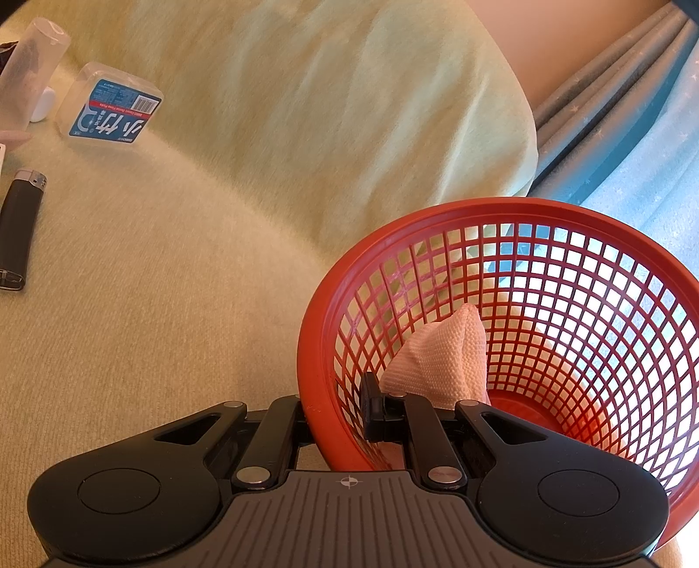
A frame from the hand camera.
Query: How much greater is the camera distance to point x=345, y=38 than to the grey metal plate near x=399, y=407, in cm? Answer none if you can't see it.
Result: none
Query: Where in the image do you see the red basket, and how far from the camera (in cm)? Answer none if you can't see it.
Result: x=524, y=209, 15.6 centimeters
